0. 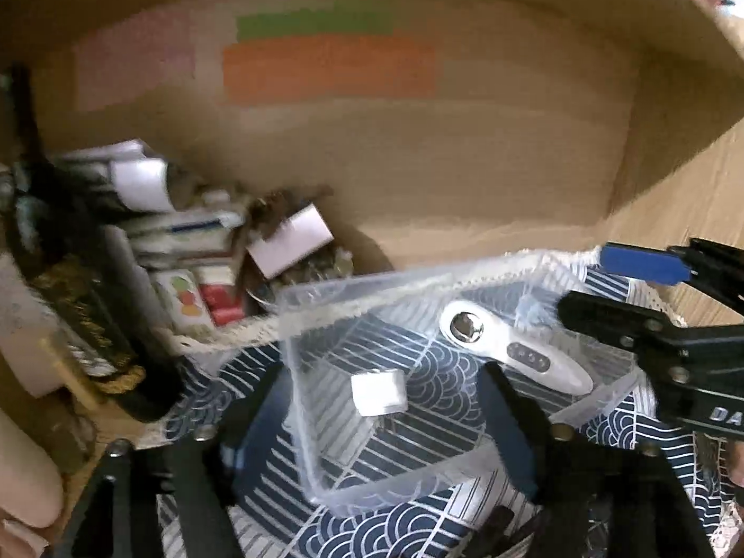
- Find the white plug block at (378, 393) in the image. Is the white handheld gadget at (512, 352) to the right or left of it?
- Right
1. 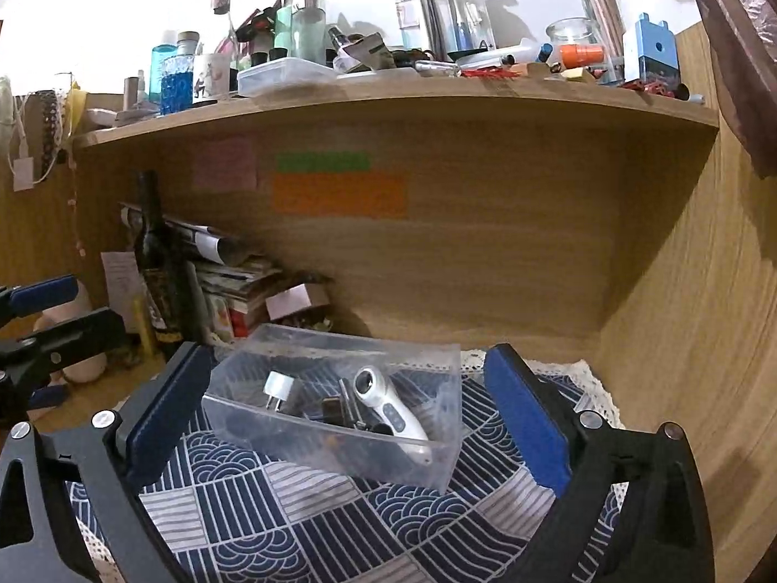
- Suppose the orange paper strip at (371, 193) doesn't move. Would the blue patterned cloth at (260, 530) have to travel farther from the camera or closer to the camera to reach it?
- Farther
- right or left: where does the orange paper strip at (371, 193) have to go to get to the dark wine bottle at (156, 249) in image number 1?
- Left
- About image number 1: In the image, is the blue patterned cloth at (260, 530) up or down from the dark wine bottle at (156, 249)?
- Down
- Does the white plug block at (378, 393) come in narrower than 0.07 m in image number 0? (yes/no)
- Yes
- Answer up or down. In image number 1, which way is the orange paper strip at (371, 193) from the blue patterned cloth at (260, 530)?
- Up
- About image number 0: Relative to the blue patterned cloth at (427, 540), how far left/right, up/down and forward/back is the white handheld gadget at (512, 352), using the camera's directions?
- Right: 0.08 m, up: 0.11 m, forward: 0.10 m
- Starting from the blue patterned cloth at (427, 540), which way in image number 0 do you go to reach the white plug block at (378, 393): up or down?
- Up
